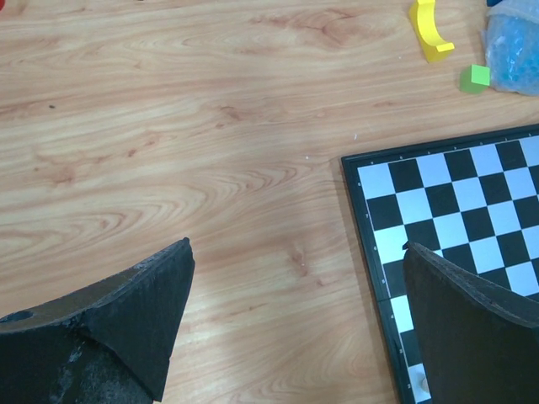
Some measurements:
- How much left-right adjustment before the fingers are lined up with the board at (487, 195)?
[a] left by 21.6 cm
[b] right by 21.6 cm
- [b]
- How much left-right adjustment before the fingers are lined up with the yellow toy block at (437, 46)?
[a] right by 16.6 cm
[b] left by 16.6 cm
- [a]
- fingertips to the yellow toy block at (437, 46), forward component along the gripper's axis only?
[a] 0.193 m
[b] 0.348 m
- [b]
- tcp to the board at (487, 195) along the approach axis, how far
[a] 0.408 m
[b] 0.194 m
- [b]
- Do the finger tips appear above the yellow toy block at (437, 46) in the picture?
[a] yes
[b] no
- [b]
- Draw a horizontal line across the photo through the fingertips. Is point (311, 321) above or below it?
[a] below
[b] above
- [a]
